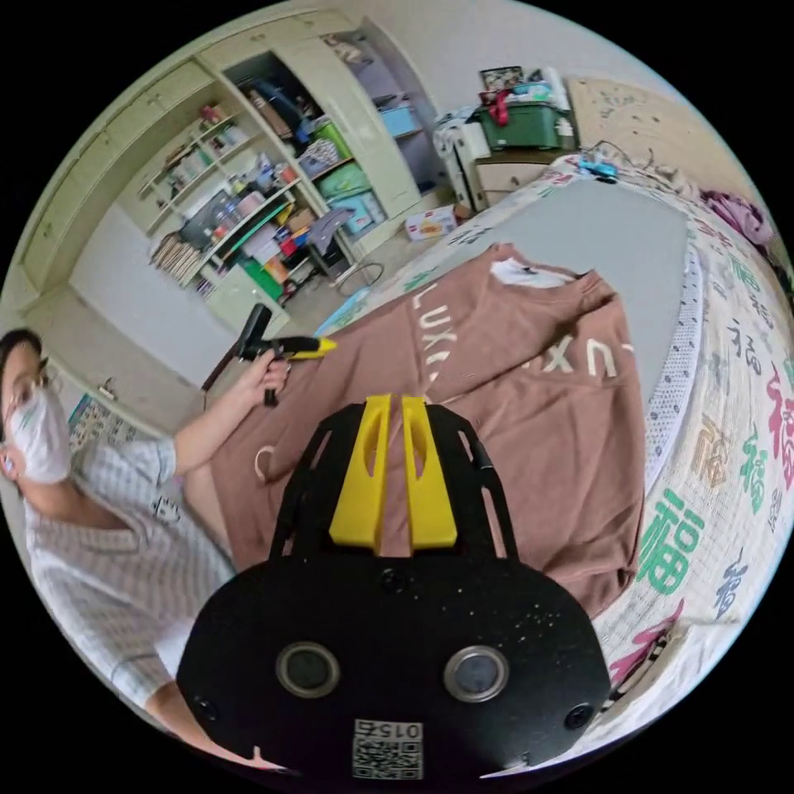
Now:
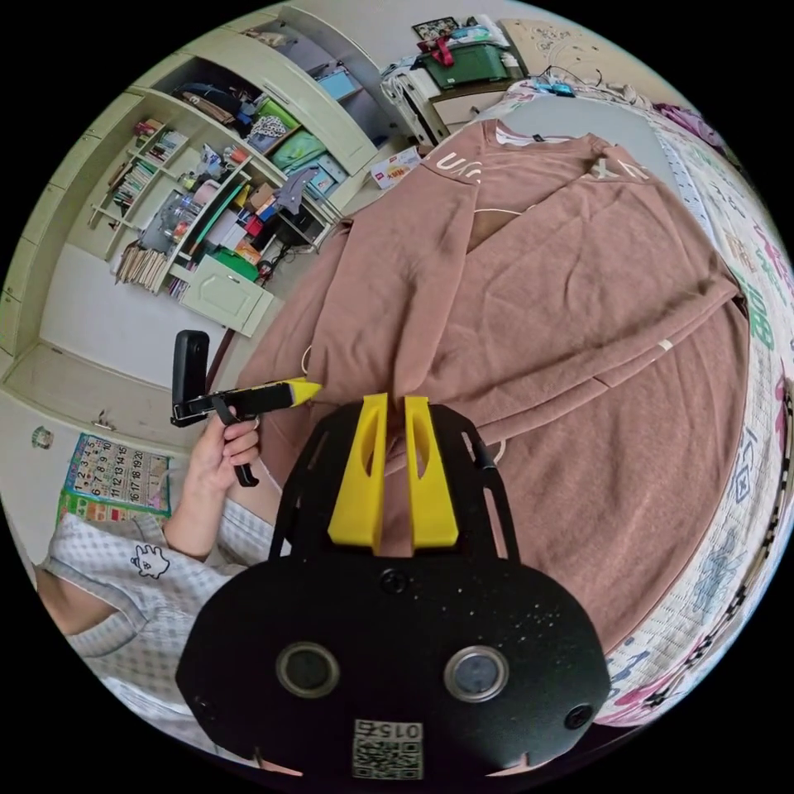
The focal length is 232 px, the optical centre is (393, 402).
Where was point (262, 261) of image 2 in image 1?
[289, 280]
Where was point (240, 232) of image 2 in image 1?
[274, 249]
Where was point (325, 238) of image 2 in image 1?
[348, 277]
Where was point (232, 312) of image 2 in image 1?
hidden
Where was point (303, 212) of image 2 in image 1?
[333, 249]
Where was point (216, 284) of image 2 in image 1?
[238, 296]
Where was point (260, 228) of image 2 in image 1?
[293, 250]
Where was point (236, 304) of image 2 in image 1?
hidden
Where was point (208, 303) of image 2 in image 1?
[228, 310]
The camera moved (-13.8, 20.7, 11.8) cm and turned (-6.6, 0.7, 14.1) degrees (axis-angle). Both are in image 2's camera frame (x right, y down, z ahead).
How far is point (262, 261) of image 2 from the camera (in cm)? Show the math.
Match in image 1: (289, 280)
Lens distortion: too large to triangulate
Estimated depth ≈ 201.6 cm
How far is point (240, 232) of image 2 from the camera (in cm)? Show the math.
Match in image 1: (274, 249)
Lens distortion: too large to triangulate
Estimated depth ≈ 155.5 cm
